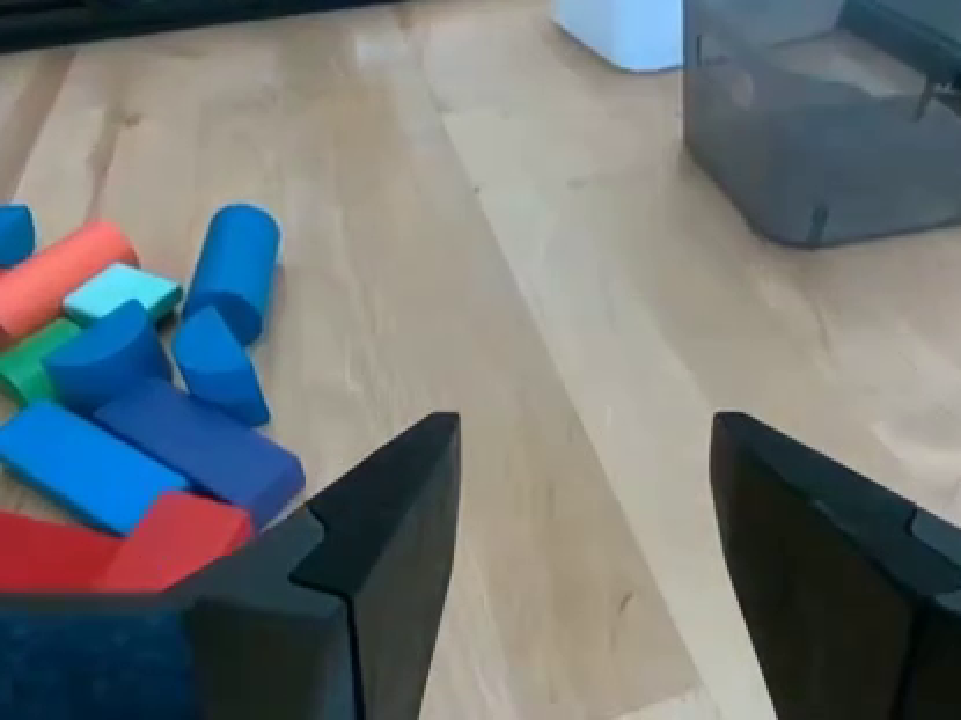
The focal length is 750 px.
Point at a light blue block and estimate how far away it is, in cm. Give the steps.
Pixel: (126, 283)
Endpoints: (70, 295), (179, 291)
Apparent span = sqrt((179 - 70)^2 + (295 - 291)^2) = 109 px
True span ≈ 4.5 cm
Depth = focal length * true span / apparent span = 750 * 4.5 / 109 = 31.0 cm
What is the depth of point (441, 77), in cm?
49.2
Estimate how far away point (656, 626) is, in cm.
21.1
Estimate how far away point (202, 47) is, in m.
0.548
